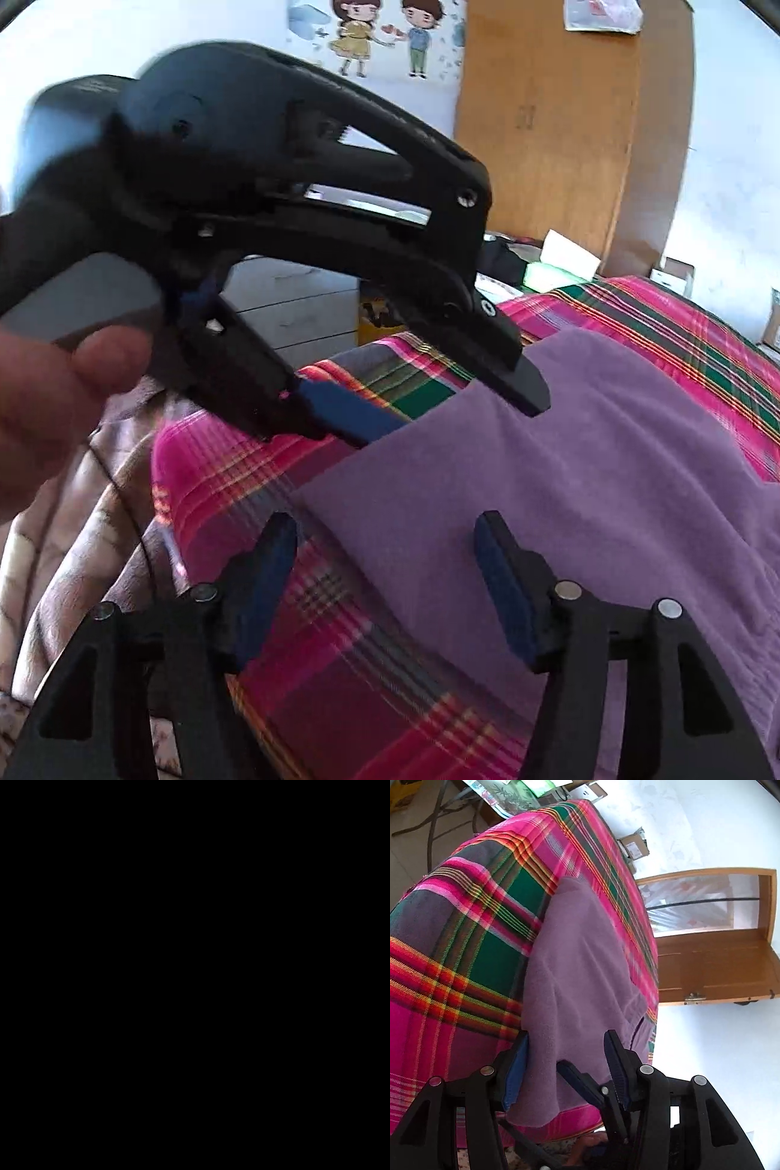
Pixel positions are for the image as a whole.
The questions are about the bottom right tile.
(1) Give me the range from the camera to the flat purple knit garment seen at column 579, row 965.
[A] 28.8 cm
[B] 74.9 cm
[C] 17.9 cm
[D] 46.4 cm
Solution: [C]
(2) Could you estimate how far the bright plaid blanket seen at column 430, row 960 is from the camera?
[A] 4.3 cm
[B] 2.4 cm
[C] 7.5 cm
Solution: [C]
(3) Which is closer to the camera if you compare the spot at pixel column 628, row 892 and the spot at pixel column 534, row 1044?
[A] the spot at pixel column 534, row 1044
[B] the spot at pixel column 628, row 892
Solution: [A]
